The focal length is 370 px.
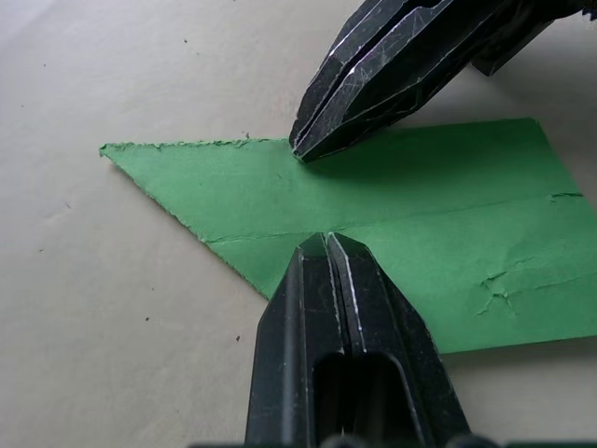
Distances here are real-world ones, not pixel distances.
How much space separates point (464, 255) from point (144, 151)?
0.100 m

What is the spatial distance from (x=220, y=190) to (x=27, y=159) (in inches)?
2.58

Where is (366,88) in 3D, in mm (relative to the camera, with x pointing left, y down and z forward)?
(-18, -36, 97)

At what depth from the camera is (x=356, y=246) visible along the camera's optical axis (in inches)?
3.14

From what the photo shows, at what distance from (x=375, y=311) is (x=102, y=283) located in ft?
0.244

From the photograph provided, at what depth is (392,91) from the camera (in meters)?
0.099

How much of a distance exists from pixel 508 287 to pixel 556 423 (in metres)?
0.033

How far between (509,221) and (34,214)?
0.141m

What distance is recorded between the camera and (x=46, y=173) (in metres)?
0.113

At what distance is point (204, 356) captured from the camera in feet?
0.295

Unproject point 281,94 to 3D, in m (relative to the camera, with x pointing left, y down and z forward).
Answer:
(0.006, -0.045, 0.130)

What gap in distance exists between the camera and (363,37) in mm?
101

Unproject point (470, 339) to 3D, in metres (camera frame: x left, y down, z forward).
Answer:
(-0.043, 0.029, 0.092)

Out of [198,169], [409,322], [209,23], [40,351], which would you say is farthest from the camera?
[209,23]

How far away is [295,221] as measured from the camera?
4.02 inches

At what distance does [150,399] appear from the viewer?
0.085 metres

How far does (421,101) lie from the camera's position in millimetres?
106

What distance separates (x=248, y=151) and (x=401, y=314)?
7.2 cm

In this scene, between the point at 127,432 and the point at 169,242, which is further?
the point at 169,242

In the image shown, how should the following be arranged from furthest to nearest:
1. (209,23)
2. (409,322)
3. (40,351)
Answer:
(209,23) > (40,351) > (409,322)

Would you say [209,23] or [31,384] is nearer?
[31,384]

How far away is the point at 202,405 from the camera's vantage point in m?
0.084

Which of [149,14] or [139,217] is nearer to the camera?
[139,217]
